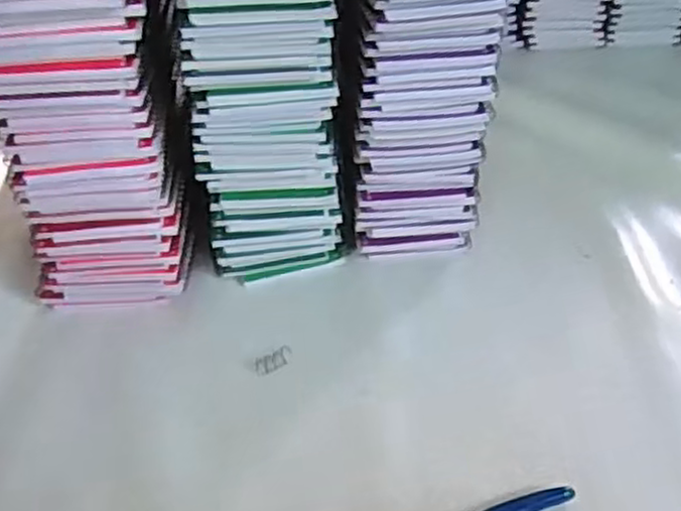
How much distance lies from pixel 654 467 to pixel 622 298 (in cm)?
13.3

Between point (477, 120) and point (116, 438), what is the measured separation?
314 millimetres

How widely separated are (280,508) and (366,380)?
0.328ft

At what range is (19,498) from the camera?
1.508 feet

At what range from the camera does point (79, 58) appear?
17.10 inches

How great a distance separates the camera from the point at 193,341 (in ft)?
1.771

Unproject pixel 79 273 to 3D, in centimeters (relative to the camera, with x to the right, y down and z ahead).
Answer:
(-18.3, 1.2, 53.9)

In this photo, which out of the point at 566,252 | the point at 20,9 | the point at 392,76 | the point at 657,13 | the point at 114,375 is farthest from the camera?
the point at 657,13

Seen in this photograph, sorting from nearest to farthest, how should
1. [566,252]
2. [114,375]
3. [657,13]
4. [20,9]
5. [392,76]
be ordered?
[20,9], [392,76], [114,375], [566,252], [657,13]

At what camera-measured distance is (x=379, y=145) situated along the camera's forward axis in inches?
20.24

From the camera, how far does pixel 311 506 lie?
0.450 metres

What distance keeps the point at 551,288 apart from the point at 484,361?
8.6 cm

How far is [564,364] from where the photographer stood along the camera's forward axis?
0.509 metres

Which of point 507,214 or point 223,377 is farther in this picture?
point 507,214

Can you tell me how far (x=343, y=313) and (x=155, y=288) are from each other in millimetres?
137

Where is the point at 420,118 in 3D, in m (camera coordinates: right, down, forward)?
(0.055, -0.094, 0.499)

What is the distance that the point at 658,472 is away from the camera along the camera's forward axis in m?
0.457

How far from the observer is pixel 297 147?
495 mm

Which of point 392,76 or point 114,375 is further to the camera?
point 114,375

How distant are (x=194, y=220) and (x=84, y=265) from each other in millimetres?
86

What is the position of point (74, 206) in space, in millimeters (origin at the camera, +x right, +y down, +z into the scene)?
(-174, -33, 501)

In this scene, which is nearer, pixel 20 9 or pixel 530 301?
pixel 20 9

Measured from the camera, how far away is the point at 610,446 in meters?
0.469
